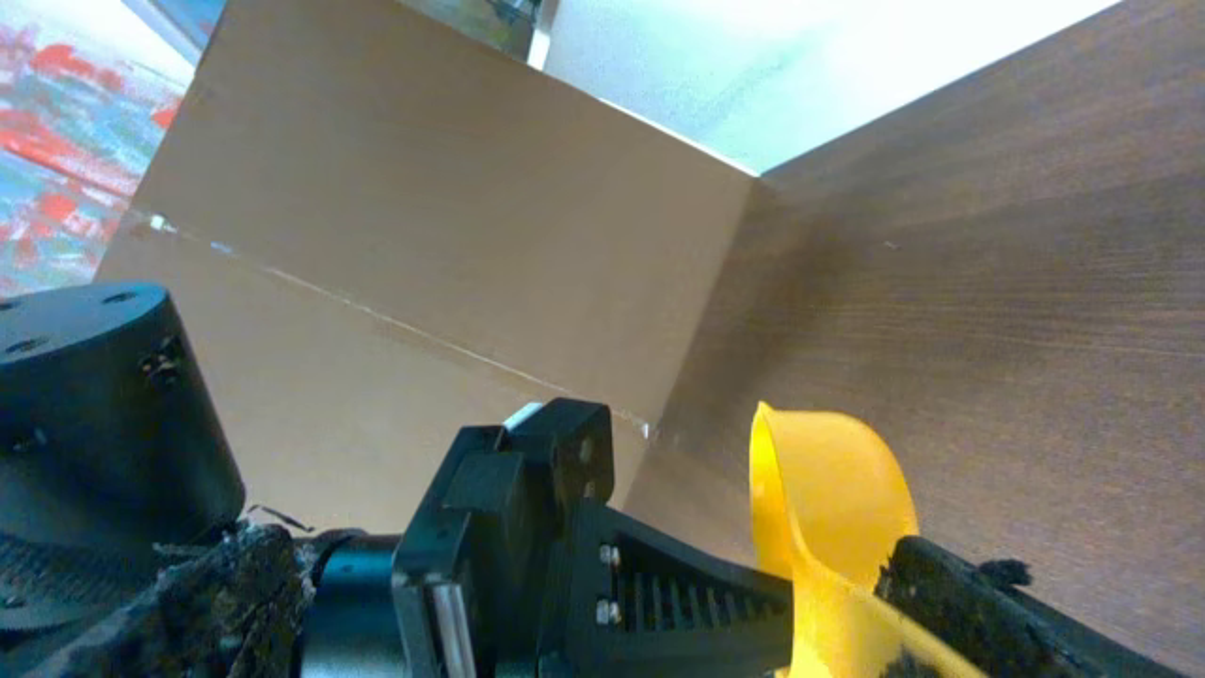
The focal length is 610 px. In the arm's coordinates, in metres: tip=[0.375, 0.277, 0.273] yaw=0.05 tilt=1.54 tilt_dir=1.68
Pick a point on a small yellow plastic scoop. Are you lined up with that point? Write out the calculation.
Small yellow plastic scoop: at (835, 511)
Where the gripper would land if lowered vertically: below the picture
Gap right in the picture ~ 0.008 m
Gap up in the picture ~ 0.027 m
Picture right, in the arm's axes = (cos(yaw), sin(yaw)) = (cos(0.05), sin(0.05)) = (0.999, 0.050)
Picture up, in the arm's axes = (-sin(yaw), cos(yaw)) = (-0.050, 0.999)
Move = gap right * picture right + gap up * picture up = 0.008 * (0.999, 0.050) + 0.027 * (-0.050, 0.999) = (0.007, 0.027) m
Goal = tip + move = (0.375, 0.277) + (0.007, 0.027) = (0.382, 0.304) m
Length of the move = sqrt(0.007**2 + 0.027**2) = 0.028 m
Lined up (within 0.02 m)? 0.028 >= 0.02, so no
